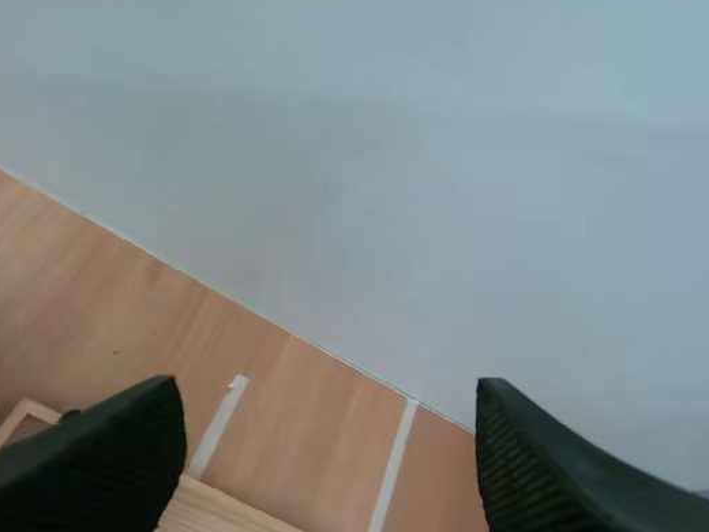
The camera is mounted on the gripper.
From the lens, point column 446, row 394 is about 0.506 metres away.
In camera coordinates, point column 359, row 317 has a depth of 0.445 metres.
Between point column 678, row 322 and point column 158, row 269, the one lying at greater depth is point column 158, row 269.
Looking through the camera, point column 659, row 418 is about 0.410 metres away.
The direct distance between point column 453, row 499 and point column 659, row 418 works out to 0.208 metres.
